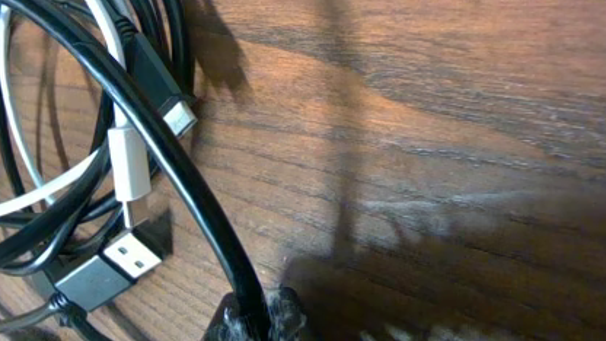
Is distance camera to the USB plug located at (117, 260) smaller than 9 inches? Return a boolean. true
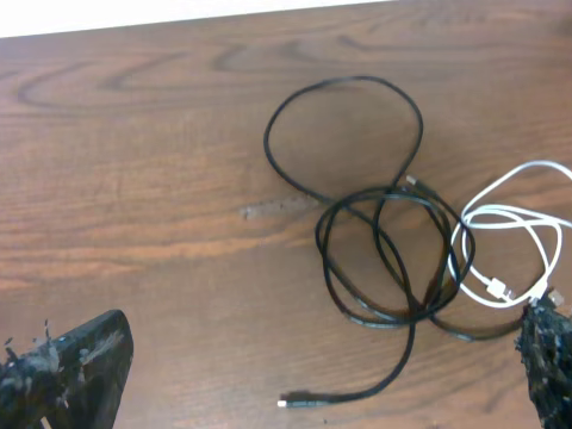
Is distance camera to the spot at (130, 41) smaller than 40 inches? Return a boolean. true
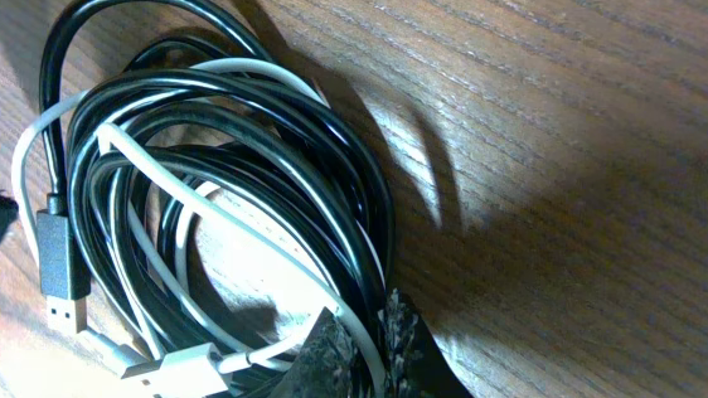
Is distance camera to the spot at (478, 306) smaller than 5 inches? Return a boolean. true
